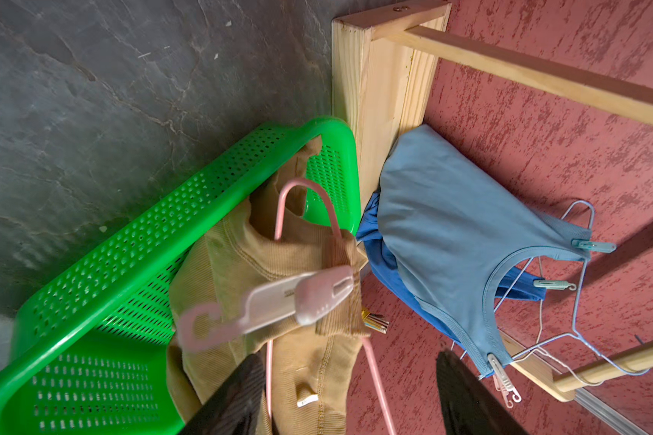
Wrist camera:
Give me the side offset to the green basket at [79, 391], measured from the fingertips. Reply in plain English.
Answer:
251 millimetres to the left.
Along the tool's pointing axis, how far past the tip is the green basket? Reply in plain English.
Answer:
About 81 millimetres along the axis.
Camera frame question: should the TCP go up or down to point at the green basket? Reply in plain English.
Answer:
Down.
